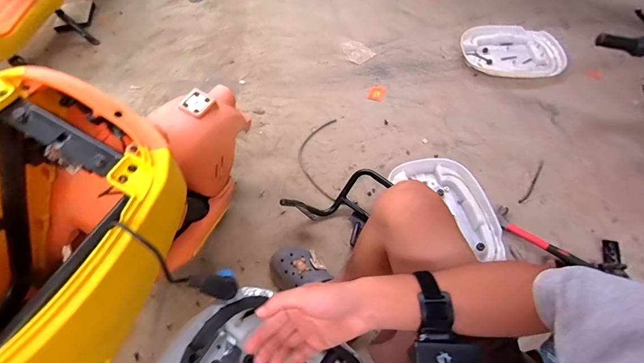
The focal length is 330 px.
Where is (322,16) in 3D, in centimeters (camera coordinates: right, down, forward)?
(0.0, -72.6, 145.3)

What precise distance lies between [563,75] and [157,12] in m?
1.706

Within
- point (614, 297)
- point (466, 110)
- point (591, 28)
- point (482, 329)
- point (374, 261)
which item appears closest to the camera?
point (614, 297)

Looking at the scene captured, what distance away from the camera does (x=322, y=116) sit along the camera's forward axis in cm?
114.9

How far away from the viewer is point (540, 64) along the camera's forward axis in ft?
4.216

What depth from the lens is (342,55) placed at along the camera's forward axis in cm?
131.4

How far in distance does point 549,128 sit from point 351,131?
648 mm

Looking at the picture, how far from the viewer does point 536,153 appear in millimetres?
1059

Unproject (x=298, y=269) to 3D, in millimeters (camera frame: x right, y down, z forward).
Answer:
(-57, 211, 802)

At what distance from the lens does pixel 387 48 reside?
4.416 feet

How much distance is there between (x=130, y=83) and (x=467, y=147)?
126.8cm

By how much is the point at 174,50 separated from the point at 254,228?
0.910 metres

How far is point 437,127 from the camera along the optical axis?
3.685 ft

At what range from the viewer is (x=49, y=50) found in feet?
4.581

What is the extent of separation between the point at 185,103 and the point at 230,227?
0.403 m

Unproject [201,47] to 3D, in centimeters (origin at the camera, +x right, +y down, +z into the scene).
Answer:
(-50.1, -55.3, 135.0)

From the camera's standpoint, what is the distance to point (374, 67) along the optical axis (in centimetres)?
128.5

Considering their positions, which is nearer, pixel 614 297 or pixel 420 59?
pixel 614 297

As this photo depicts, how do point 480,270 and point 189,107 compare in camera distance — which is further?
point 189,107

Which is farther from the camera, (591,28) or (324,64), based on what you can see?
(591,28)

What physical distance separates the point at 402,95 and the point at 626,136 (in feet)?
2.601

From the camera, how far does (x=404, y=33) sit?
1.387 meters

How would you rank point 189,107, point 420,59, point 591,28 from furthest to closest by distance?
point 591,28 → point 420,59 → point 189,107
